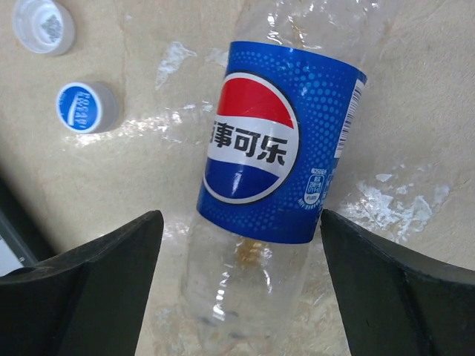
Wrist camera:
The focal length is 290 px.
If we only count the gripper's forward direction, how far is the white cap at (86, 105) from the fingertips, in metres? Something like 0.056 metres.
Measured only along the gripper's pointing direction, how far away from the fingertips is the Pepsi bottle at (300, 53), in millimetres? Roughly 22 millimetres.
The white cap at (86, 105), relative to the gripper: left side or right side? I'm going with left.
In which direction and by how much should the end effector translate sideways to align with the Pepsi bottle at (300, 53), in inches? Roughly 0.9 inches to the right.
